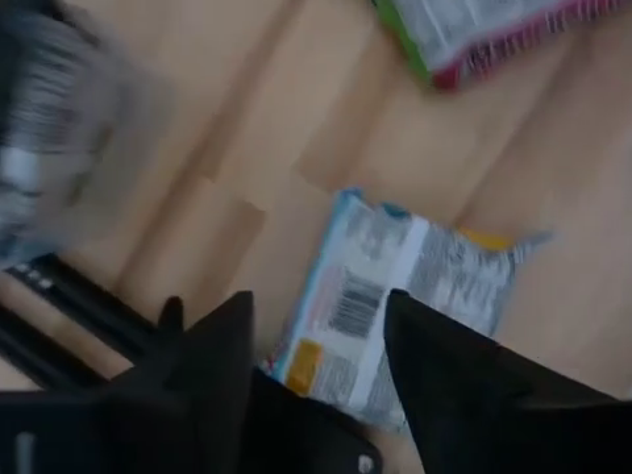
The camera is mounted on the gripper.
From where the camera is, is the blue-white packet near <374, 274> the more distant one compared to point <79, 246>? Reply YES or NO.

NO

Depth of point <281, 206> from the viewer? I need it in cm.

Point <281, 206> sits about 25.7 centimeters away.

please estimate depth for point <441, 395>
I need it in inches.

Approximately 3.0 inches.

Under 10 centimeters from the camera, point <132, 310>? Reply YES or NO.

NO

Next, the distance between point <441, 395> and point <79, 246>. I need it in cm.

It's about 26.8 centimeters.

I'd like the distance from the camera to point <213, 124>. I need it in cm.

About 25.8 centimeters from the camera.

